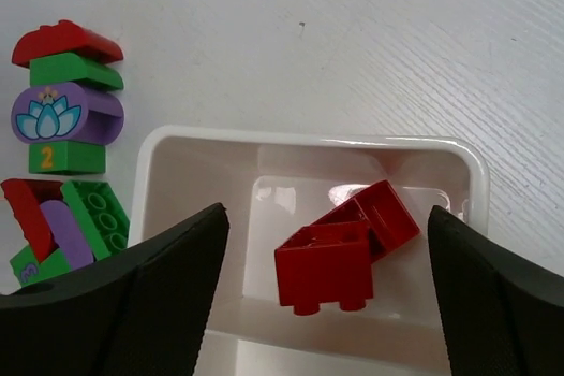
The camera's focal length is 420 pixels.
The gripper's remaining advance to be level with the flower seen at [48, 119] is 112 millimeters.
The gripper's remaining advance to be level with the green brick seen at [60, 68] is 139 millimeters.
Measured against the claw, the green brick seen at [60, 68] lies left.
